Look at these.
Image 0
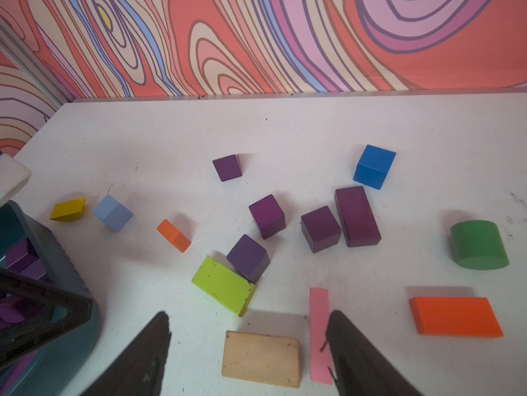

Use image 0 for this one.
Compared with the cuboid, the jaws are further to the left in the image.
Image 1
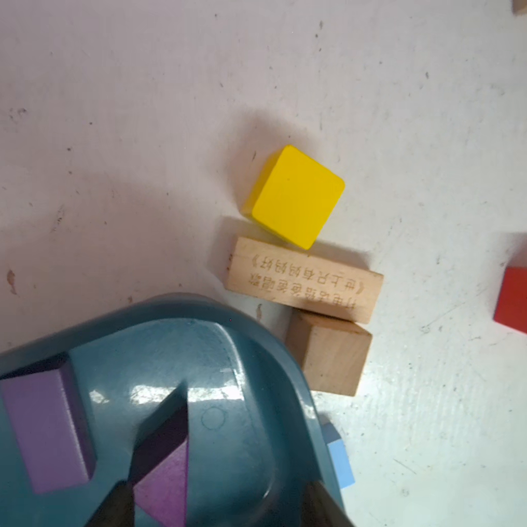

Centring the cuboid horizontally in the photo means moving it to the right.
